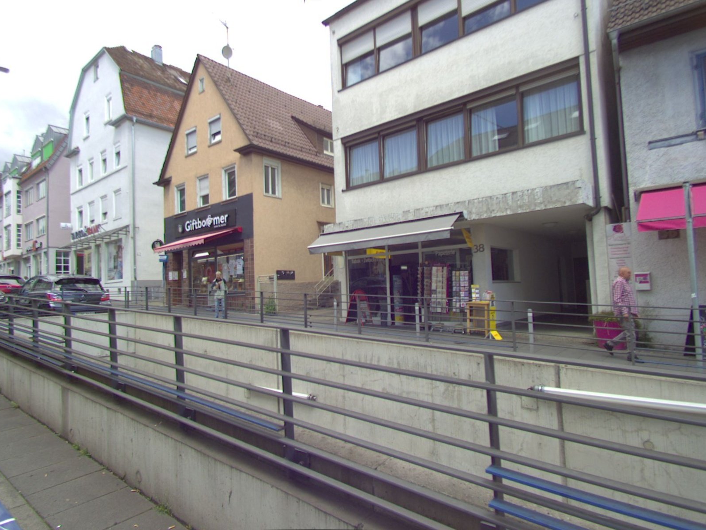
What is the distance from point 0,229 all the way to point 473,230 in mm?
49438

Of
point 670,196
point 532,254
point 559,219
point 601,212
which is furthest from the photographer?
point 532,254

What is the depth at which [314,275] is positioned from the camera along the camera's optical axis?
67.1ft

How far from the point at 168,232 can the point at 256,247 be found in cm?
697

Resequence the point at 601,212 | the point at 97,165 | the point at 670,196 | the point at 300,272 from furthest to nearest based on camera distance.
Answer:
the point at 97,165, the point at 300,272, the point at 601,212, the point at 670,196

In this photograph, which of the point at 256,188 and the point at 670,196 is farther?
the point at 256,188

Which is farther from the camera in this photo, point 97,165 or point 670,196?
point 97,165

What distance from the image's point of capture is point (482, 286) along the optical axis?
12.0 metres

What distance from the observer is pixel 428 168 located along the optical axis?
13258 millimetres

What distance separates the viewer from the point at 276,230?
1877cm

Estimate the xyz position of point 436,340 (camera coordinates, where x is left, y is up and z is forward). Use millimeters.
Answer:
(-2016, -1781, 10928)

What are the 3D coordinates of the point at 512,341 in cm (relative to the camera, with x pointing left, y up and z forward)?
(-373, -174, 1065)

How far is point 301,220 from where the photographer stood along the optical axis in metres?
20.0

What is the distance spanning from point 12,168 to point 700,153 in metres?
53.9

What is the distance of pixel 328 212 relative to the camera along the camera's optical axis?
21.6 m

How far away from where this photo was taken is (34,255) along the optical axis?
35542mm

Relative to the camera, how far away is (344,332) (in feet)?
40.4

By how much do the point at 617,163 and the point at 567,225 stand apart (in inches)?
82.6

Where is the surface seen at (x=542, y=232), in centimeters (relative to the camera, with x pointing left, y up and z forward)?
(-618, 102, 1497)

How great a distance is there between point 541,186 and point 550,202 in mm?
1171

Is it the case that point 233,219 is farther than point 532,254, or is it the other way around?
point 233,219

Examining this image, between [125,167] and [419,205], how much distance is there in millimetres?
19709

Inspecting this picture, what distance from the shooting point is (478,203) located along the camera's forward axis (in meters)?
11.1
